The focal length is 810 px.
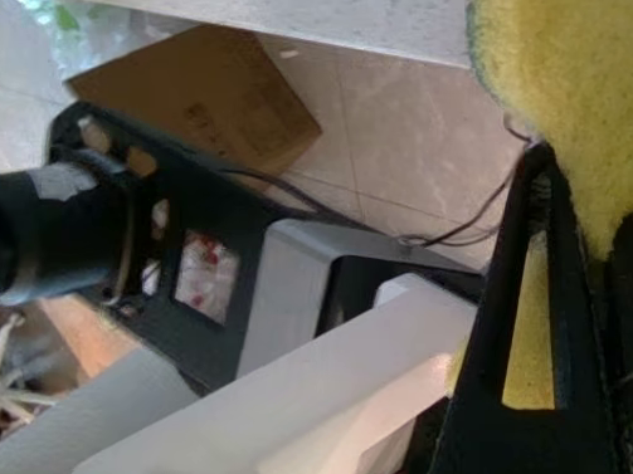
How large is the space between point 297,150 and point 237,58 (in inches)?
8.81

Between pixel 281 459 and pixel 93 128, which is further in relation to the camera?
pixel 93 128

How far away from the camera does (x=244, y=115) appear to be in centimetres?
170.7

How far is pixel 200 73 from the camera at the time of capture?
5.525 ft

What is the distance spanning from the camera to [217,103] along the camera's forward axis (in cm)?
168.3

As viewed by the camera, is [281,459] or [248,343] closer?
[281,459]

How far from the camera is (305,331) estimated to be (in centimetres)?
52.3

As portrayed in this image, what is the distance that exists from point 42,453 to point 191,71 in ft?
2.846

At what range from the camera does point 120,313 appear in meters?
0.642

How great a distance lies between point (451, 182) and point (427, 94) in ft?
0.602

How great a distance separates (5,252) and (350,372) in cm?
26.9

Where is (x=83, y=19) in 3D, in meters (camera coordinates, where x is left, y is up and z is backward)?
(0.526, 0.511, -2.049)

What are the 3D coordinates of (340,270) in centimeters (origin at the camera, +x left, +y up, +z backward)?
(-1.6, -2.0, -49.9)

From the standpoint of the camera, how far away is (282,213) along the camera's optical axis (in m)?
0.529

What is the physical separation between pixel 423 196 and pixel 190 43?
554mm

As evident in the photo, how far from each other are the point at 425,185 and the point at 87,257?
1.132 metres

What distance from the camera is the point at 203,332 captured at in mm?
591

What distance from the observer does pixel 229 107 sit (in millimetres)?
1695

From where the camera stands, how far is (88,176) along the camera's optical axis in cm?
60.0

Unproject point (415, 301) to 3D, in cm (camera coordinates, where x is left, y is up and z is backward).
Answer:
(-5.6, -3.6, -45.4)
